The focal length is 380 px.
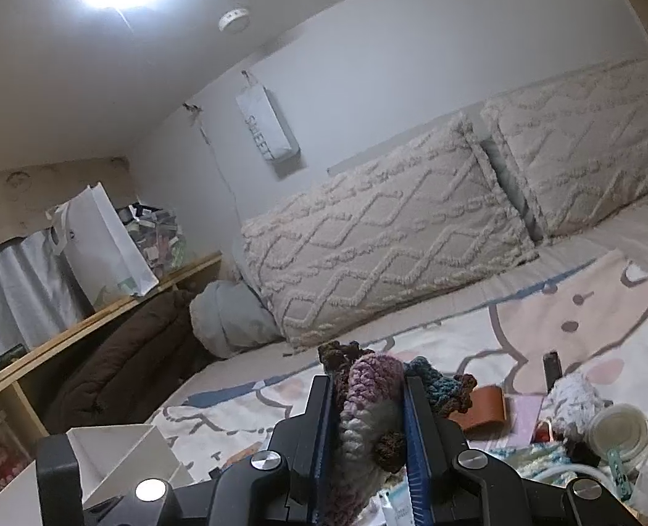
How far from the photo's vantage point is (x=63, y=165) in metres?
1.254

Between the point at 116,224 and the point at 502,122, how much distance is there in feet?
3.674

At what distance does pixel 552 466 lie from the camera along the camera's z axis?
217 millimetres

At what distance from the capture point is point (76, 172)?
51.60 inches

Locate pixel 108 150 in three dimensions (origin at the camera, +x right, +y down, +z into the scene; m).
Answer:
(-0.957, -0.506, 1.440)

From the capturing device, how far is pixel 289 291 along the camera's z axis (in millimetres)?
951

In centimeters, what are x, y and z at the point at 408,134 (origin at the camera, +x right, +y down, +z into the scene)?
(28.4, -45.2, 125.8)

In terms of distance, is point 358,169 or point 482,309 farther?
point 358,169

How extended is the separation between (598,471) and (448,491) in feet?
0.756

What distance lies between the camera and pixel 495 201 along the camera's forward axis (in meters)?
0.816

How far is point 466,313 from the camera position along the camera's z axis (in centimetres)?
53.4

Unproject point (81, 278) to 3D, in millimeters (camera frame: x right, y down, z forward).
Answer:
(-823, 35, 1101)

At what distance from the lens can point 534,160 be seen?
0.761m

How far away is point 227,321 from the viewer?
3.559 ft

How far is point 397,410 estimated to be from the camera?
0.108 metres

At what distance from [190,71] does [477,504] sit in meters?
1.501

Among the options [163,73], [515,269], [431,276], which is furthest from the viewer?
[163,73]

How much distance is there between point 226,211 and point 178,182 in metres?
0.280

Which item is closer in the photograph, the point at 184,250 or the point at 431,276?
the point at 431,276

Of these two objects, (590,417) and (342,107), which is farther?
(342,107)

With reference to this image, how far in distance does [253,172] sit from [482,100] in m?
0.888

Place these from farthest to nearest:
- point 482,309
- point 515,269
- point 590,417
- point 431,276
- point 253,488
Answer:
point 431,276, point 515,269, point 482,309, point 590,417, point 253,488

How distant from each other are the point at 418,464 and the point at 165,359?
3.476 ft
